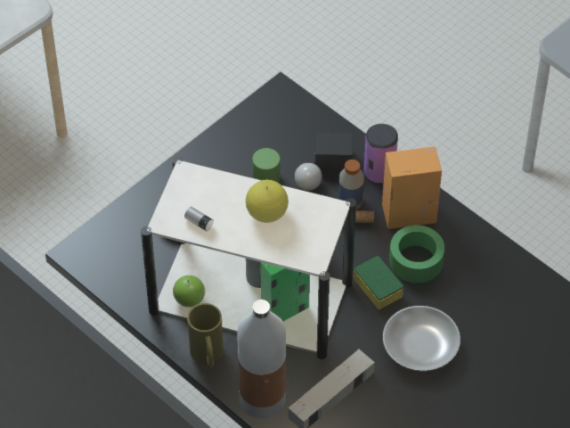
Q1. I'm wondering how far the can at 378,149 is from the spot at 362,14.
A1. Straight line: 1.37 metres.

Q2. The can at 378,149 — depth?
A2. 3.83 metres, roughly.

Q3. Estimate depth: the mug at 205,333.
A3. 3.57 metres from the camera.

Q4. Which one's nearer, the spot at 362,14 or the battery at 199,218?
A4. Should be the battery at 199,218.

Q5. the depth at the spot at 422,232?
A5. Somewhere near 3.78 metres.

